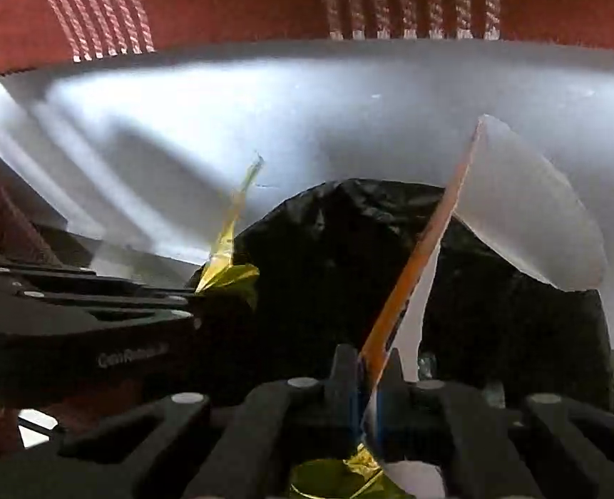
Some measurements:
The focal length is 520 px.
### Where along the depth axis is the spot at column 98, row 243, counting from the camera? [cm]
96.5 centimetres.

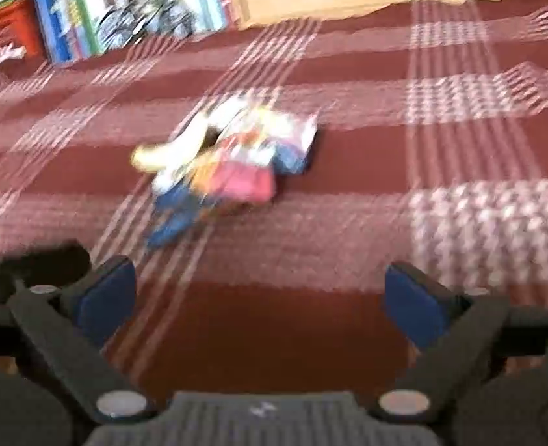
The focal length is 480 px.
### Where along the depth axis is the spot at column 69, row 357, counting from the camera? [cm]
6.9 centimetres.

